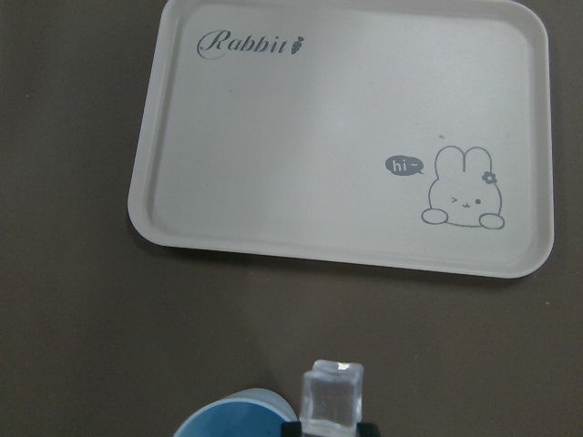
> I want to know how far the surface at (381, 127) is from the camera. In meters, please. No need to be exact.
0.33 m
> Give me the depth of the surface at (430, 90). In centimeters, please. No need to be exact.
33 cm
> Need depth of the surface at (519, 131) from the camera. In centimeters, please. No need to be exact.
32 cm
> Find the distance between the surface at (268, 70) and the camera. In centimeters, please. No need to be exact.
34 cm
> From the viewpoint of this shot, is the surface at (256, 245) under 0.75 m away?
Yep
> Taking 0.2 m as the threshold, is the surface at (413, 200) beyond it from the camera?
Yep
